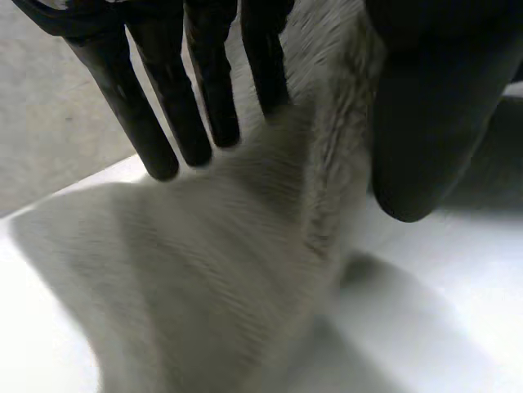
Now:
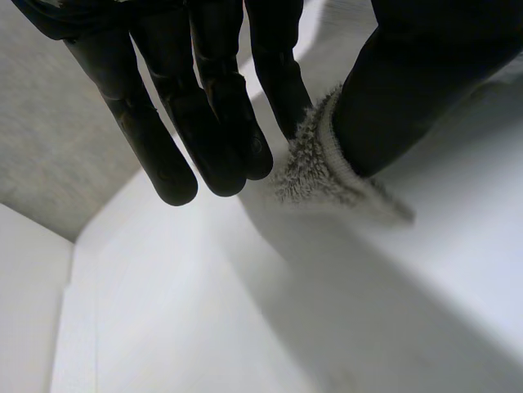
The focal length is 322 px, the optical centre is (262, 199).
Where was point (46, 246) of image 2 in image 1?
out of view
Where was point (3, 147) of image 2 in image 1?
out of view
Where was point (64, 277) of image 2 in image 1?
out of view
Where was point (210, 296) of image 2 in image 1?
out of view
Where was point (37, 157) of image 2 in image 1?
out of view
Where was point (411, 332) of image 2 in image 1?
out of view
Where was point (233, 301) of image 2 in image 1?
out of view
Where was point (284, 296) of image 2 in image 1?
out of view
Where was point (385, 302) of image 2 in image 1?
out of view
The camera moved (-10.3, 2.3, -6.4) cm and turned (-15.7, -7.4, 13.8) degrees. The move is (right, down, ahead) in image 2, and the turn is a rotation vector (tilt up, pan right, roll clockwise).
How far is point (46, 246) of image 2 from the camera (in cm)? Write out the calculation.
Same point in image 1: out of view, so can't triangulate
Depth by eye ~ 55.9 cm
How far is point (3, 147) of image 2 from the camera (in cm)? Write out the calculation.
Same point in image 1: out of view, so can't triangulate
Depth by eye ~ 54.2 cm
